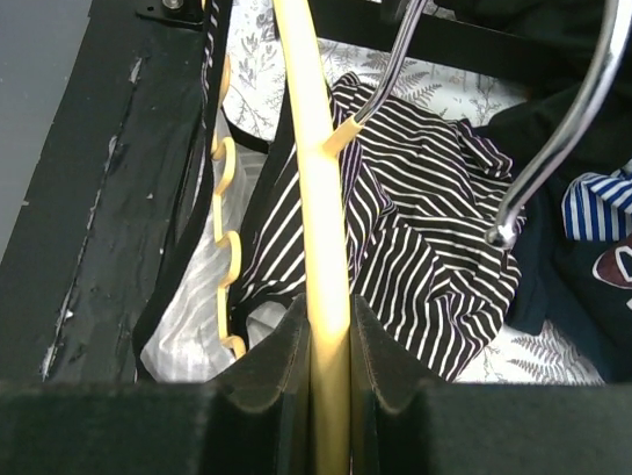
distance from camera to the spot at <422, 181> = 386 mm
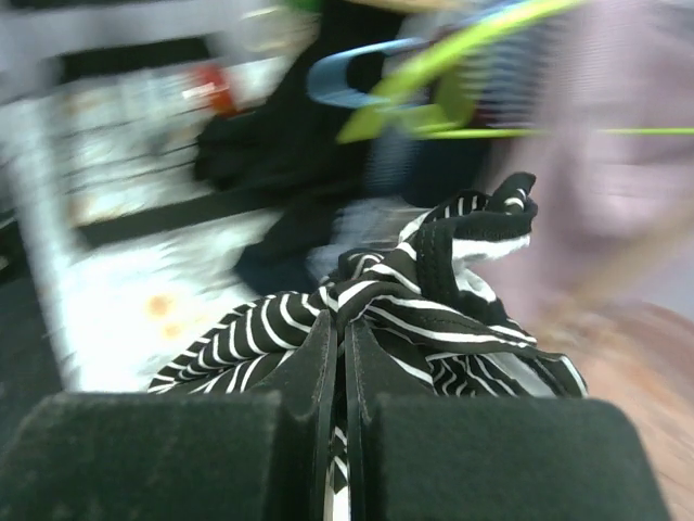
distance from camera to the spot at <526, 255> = 279 mm
